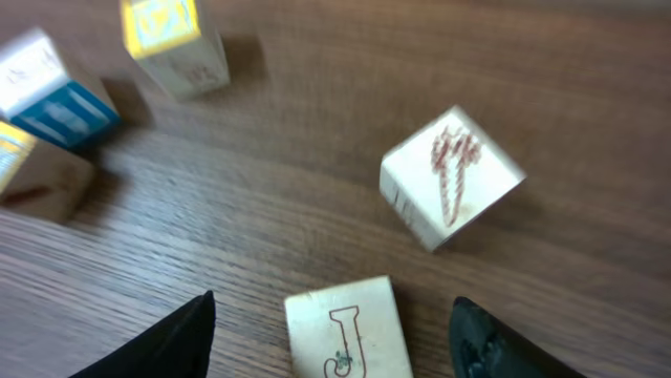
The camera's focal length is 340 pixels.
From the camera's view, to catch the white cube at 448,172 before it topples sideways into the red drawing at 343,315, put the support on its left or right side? left
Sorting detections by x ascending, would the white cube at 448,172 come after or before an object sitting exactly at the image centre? after
